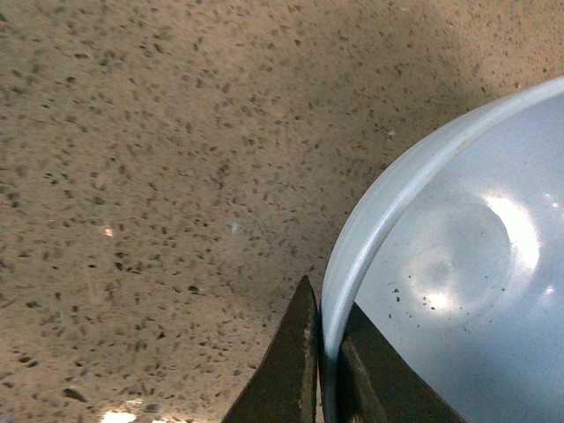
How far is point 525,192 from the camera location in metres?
0.125

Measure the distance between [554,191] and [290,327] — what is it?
0.361 ft

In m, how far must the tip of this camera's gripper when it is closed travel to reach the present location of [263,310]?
0.026

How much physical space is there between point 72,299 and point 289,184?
0.075 metres

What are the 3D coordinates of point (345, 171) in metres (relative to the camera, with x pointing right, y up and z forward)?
(0.024, 0.017, 0.132)

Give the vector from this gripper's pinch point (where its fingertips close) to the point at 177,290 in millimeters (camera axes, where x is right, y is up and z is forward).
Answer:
(-41, -2, 8)

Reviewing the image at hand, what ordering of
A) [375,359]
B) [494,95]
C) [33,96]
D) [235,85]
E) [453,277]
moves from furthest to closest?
[494,95]
[453,277]
[235,85]
[33,96]
[375,359]

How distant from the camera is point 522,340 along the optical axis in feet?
0.450

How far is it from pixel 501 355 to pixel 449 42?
0.436 ft

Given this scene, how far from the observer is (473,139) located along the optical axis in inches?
2.63

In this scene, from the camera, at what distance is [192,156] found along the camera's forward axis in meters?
0.110

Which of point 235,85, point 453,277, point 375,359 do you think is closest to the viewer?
point 375,359

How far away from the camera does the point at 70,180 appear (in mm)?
97

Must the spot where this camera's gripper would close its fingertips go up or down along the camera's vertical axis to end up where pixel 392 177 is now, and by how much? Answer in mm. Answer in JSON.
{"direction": "up", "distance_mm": 30}

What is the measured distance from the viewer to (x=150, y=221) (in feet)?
0.347

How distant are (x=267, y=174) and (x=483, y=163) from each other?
0.072 meters

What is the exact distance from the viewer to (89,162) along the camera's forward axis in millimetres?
99

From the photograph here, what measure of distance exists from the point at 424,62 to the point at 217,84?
0.091 meters

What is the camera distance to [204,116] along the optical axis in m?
0.112

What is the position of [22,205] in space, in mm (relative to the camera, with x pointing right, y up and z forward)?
(-69, 3, 93)

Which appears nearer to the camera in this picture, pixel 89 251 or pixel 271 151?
pixel 89 251

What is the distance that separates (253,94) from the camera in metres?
0.118

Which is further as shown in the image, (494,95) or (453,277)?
(494,95)

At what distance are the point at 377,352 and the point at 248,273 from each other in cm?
5.8

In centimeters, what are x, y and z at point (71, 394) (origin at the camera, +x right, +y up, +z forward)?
(-5.9, -5.0, 9.8)

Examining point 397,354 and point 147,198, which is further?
point 147,198

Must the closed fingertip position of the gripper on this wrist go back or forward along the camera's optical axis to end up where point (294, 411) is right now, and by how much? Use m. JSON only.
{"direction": "back", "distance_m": 0.045}
